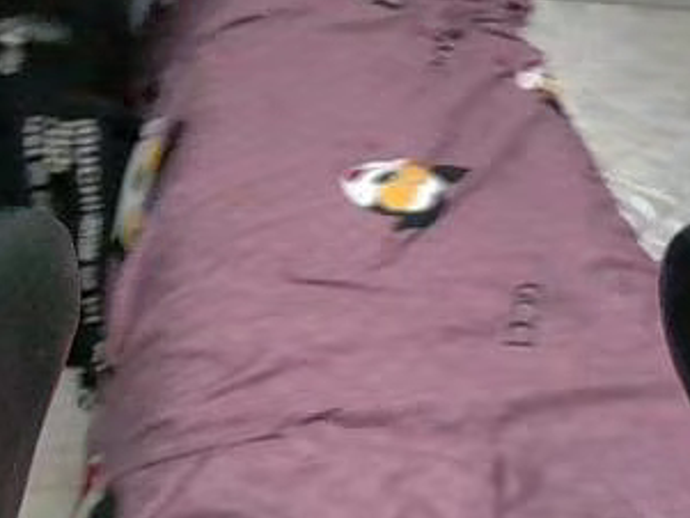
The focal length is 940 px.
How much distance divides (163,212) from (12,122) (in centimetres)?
37.1

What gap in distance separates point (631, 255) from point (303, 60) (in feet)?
1.38

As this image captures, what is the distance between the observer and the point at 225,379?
618mm

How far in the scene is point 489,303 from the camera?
2.344 feet

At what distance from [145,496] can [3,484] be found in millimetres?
499

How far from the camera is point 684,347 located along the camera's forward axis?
101 mm

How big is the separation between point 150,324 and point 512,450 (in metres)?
0.28

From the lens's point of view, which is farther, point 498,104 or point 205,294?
point 498,104

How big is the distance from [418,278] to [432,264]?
0.087 feet

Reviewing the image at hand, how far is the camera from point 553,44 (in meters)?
1.27

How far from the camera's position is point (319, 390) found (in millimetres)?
609

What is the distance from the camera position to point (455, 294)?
2.361 feet

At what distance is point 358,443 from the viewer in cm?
56.9

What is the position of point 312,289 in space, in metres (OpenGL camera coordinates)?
(-0.025, -0.023, -0.713)

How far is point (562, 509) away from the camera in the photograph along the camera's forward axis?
1.709ft

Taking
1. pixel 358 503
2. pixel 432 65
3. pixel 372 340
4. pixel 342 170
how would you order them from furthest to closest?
1. pixel 432 65
2. pixel 342 170
3. pixel 372 340
4. pixel 358 503

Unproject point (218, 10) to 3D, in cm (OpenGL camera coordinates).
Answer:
(-15.3, 30.0, -110.5)

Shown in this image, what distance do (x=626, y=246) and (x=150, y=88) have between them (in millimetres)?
611

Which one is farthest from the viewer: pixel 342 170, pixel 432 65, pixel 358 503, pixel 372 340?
pixel 432 65

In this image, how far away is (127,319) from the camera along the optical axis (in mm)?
748

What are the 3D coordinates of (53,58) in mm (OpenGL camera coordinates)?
(-347, 238, -1084)

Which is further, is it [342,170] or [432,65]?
[432,65]
